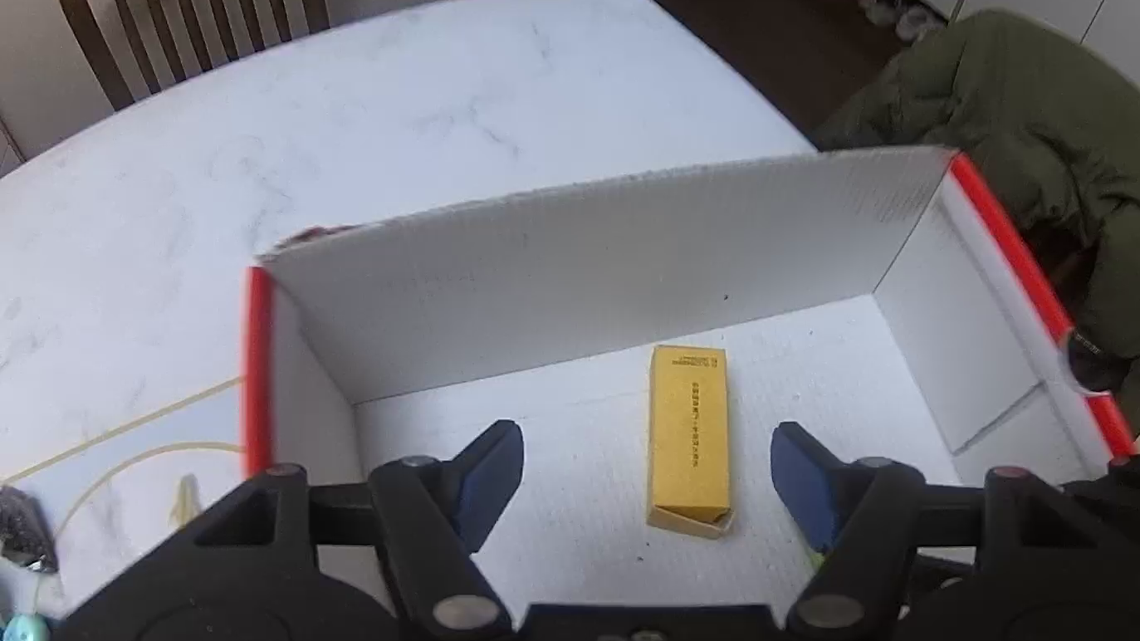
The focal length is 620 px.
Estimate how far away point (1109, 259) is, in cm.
49.2
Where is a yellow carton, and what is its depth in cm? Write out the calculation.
Position in the image: (691, 437)
Opposite edges: (689, 533), (693, 346)
Span in the image = √((693 − 689)² + (533 − 346)²) = 187 px
True span ≈ 7.7 cm
Distance from the camera = focal length × true span / span in the image = 620 × 7.7 / 187 = 25.5 cm
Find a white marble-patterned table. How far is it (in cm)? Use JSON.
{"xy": [374, 97], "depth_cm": 37.8}
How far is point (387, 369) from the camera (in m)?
0.24
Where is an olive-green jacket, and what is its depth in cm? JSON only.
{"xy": [1079, 172], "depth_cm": 52.4}
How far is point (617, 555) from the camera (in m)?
0.24
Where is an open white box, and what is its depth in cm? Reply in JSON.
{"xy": [580, 255], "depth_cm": 22.8}
